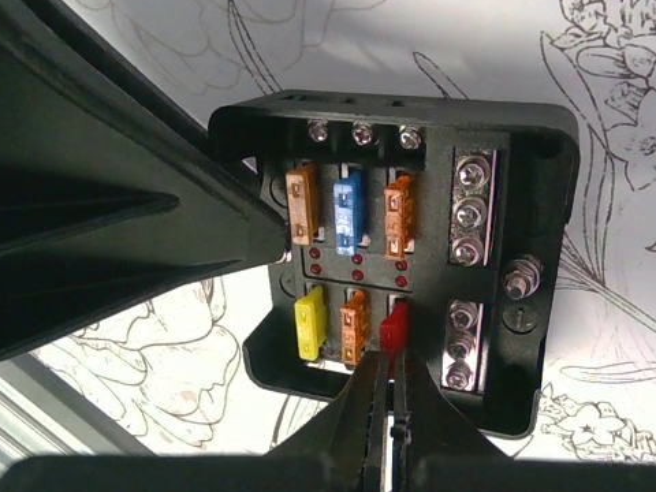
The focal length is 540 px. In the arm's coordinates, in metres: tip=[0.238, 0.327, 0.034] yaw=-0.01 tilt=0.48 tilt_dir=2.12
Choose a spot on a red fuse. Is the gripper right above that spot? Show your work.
Red fuse: at (394, 328)
Going straight down, the gripper lands at: (408, 304)
Offset right in the image ≈ 0.005 m, after correcting for the viewing angle (in raw pixels, the point is left of the landing spot)
Offset up in the image ≈ 0.011 m, after correcting for the viewing angle (in raw pixels, the point is below the landing spot)
Image right, in the arm's axes = (cos(yaw), sin(yaw)) = (cos(-0.01), sin(-0.01)) = (1.000, -0.010)
Image up, in the arm's axes = (-sin(yaw), cos(yaw)) = (0.010, 1.000)
Move = offset right × image right + offset up × image up = 0.005 × (1.000, -0.010) + 0.011 × (0.010, 1.000) = (0.005, 0.011) m
Target = tip + move = (0.238, 0.327) + (0.005, 0.011) = (0.243, 0.338) m
Length of the move = √(0.005² + 0.011²) = 0.012 m
Lined up (within 0.02 m)? 0.012 < 0.02, so yes
